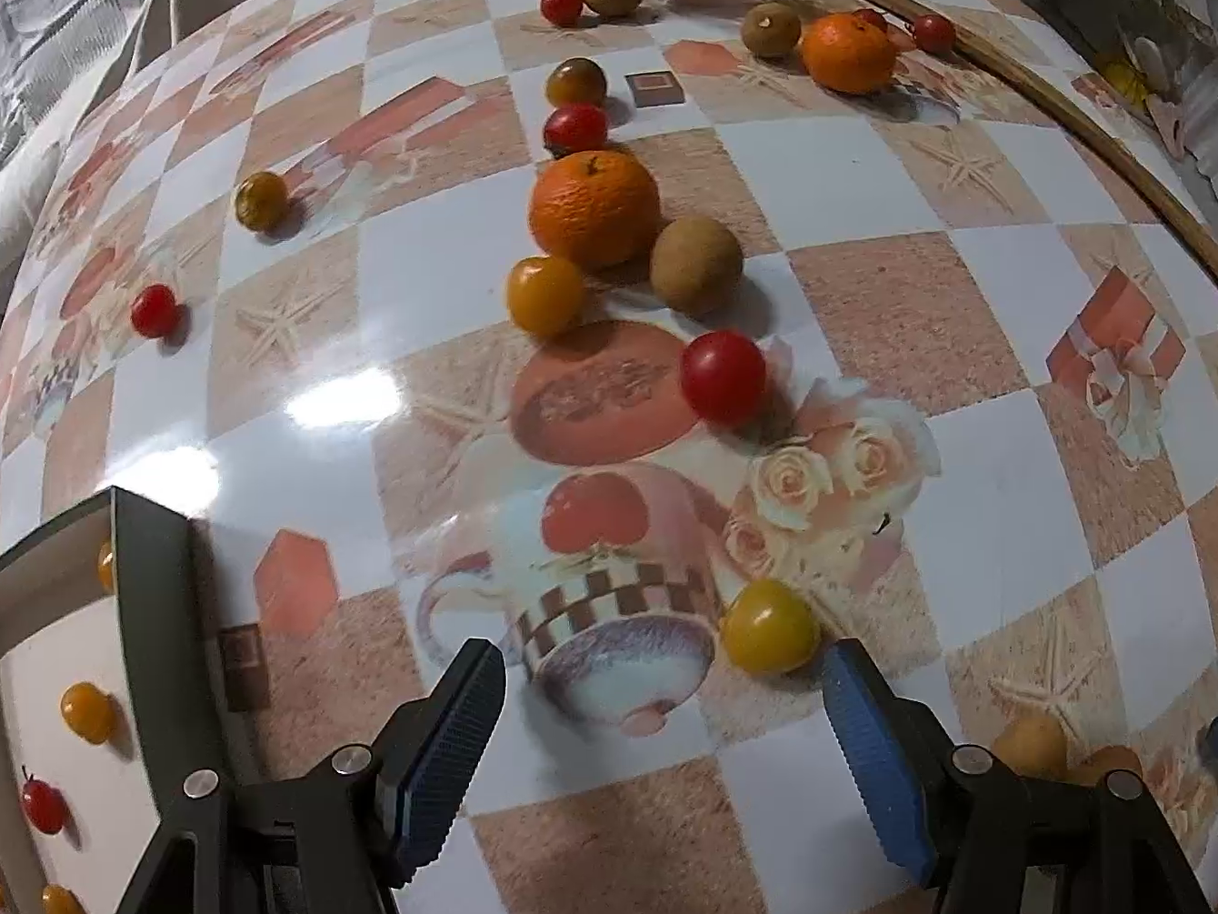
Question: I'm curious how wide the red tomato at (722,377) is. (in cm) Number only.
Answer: 2.2

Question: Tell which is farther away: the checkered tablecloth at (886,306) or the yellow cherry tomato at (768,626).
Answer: checkered tablecloth

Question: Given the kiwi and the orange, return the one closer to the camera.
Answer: kiwi

